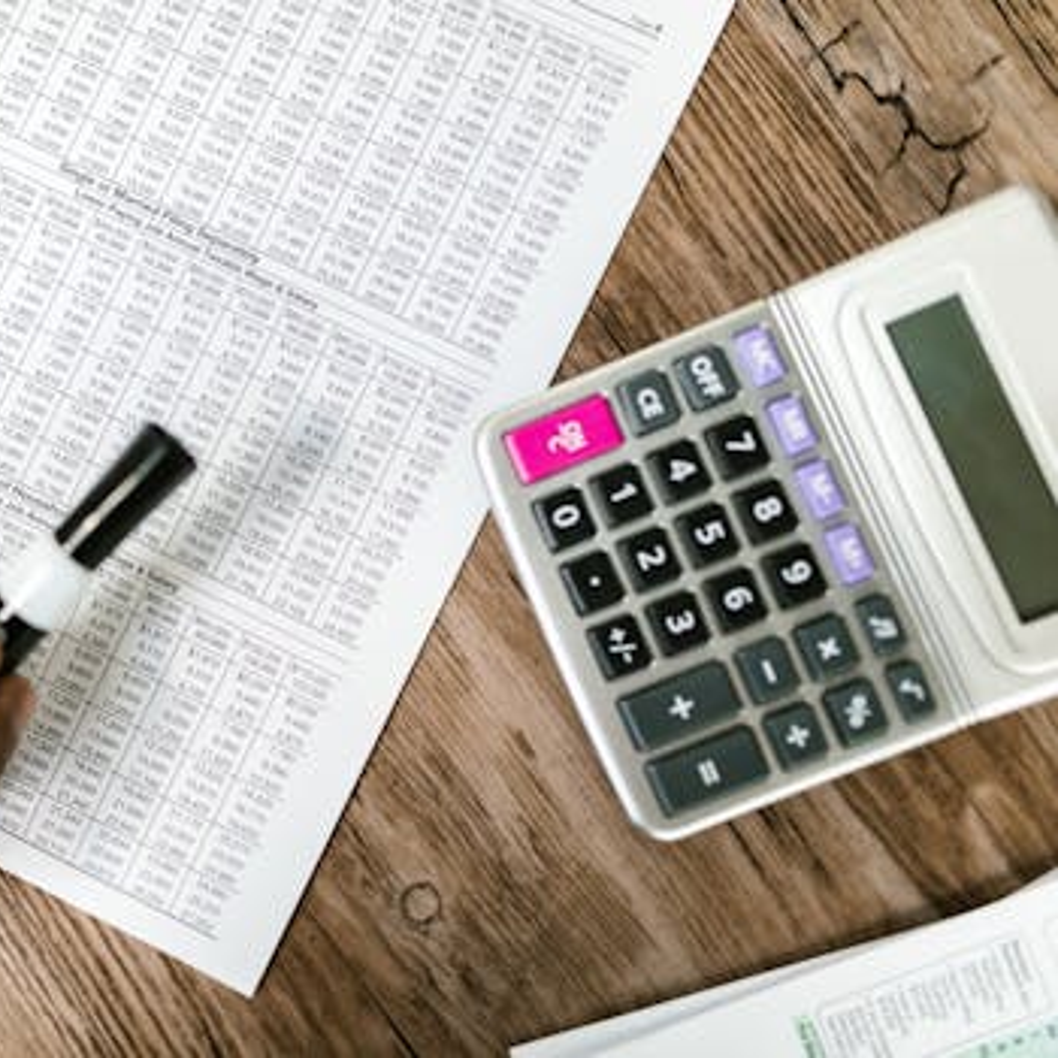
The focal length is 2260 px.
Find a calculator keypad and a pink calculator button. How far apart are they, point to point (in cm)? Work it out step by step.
Calculator keypad: at (717, 575), depth: about 53.6 cm
Pink calculator button: at (563, 439), depth: about 54.1 cm
Difference in the image plane: about 4.8 cm
Depth difference = 54.1 - 53.6 = 0.5 cm
Total distance = sqrt(difference in the image plane^2 + depth difference^2) = sqrt(4.8^2 + 0.5^2) = 4.8 cm
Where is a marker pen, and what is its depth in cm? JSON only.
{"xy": [80, 545], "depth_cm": 52.5}
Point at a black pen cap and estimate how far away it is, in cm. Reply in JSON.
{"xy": [125, 497], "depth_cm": 52.2}
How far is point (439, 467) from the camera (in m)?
0.565
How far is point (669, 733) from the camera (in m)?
0.536
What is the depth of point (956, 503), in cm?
52.3
